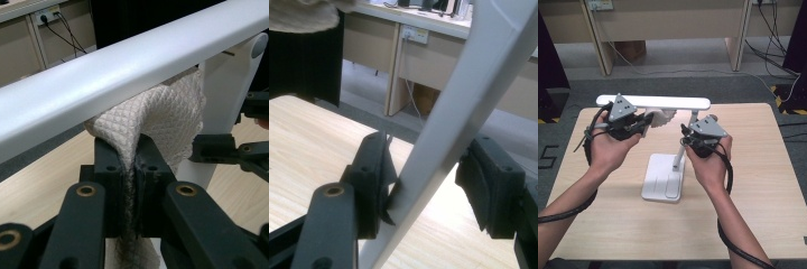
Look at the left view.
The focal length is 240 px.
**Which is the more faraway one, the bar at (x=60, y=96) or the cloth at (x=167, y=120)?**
the cloth

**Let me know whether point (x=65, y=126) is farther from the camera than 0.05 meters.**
Yep.

